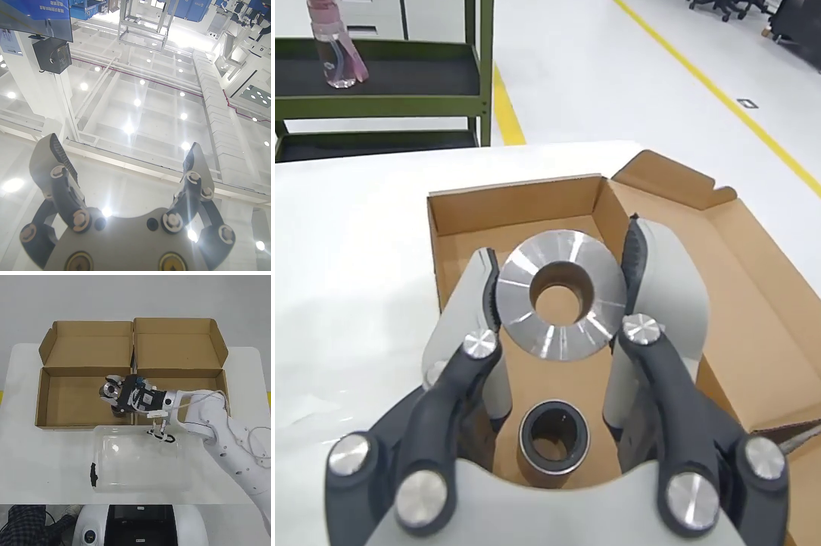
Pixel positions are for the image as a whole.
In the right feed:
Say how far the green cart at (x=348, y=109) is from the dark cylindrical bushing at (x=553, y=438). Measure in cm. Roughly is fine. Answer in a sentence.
The real-world distance between the green cart at (x=348, y=109) and the dark cylindrical bushing at (x=553, y=438) is approximately 89 cm.

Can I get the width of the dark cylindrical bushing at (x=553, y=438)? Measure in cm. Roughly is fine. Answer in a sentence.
The physical width of the dark cylindrical bushing at (x=553, y=438) comes out to 5 cm.

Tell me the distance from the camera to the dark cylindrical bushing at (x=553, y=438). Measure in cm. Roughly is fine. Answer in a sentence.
The scene depth at the dark cylindrical bushing at (x=553, y=438) is 30 cm.

